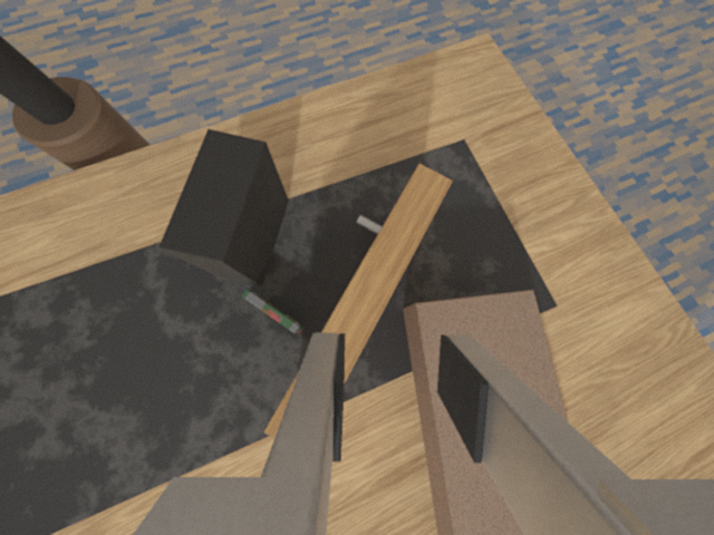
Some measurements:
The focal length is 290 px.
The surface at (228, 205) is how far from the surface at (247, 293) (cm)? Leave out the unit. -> 9
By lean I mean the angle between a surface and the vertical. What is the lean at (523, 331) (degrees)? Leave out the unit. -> 90
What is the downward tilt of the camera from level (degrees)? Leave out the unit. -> 76
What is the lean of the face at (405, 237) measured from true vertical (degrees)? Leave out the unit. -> 90
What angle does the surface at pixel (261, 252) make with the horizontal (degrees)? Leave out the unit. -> 90
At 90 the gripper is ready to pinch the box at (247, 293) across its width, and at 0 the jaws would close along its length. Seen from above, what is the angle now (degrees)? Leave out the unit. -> 33
